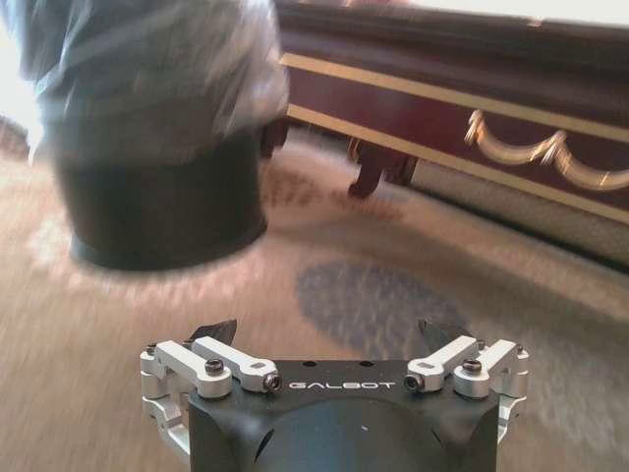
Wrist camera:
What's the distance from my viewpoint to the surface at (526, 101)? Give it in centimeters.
Looks like 51.7 cm.

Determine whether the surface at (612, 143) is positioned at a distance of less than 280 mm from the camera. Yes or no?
no

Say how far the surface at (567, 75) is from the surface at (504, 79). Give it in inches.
About 2.9 in.

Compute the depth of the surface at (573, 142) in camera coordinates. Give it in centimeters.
49.7 cm, roughly.

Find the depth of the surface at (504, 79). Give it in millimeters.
525 mm, roughly.

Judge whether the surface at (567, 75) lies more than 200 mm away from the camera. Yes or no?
yes

